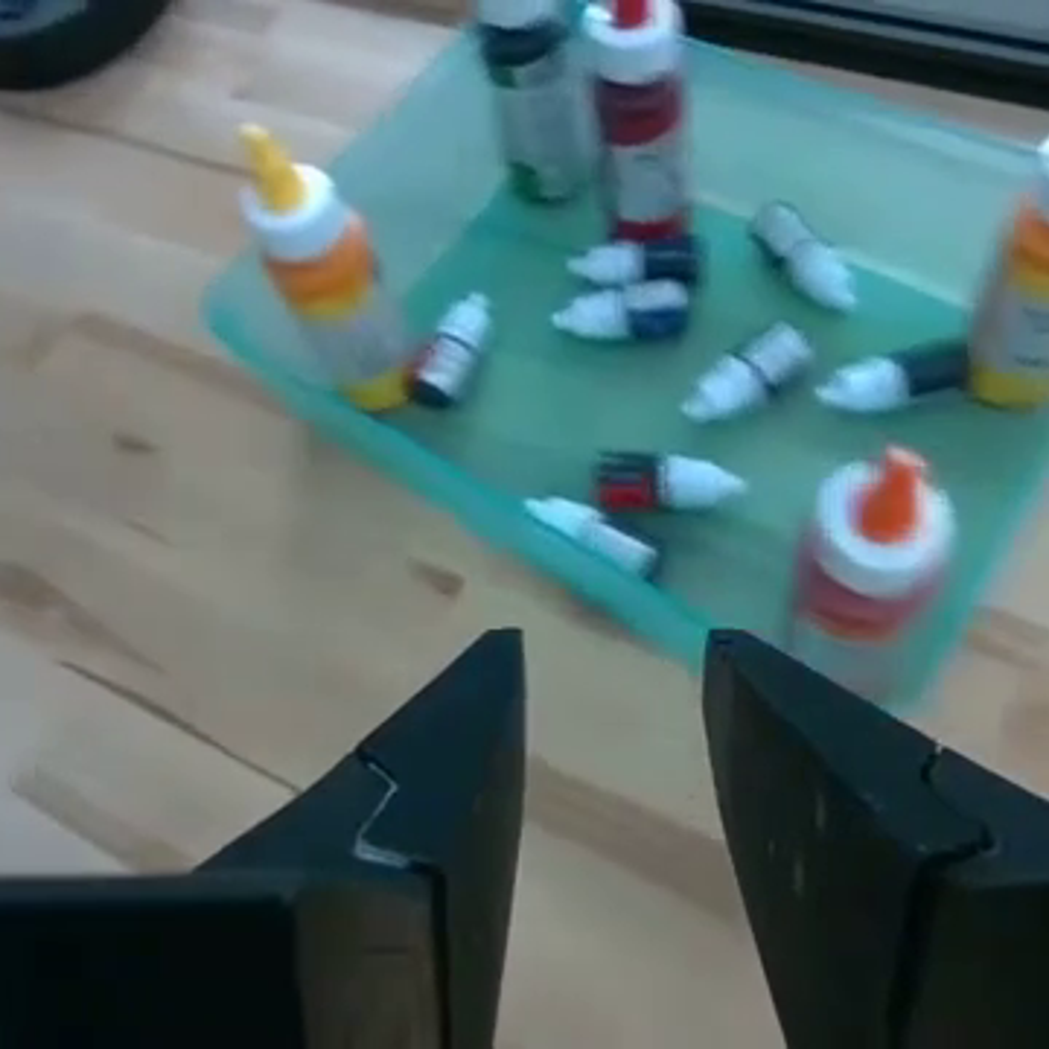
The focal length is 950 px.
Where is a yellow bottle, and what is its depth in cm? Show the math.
Location: (310, 231)
Opposite edges: (274, 286), (370, 245)
Apparent size = √((370 − 274)² + (286 − 245)²) = 104 px
Real size ≈ 3.3 cm
Depth = focal length × real size ÷ apparent size = 950 × 3.3 ÷ 104 = 30.1 cm
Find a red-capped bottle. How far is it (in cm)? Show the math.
Location: (636, 164)
Opposite edges: (598, 123), (683, 117)
Apparent size = √((683 − 598)² + (123 − 117)²) = 85 px
Real size ≈ 2.8 cm
Depth = focal length × real size ÷ apparent size = 950 × 2.8 ÷ 85 = 31.3 cm
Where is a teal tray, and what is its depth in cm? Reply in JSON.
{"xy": [901, 185], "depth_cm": 37.3}
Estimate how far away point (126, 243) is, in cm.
42.7
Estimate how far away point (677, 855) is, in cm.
27.6
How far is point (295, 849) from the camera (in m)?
0.06
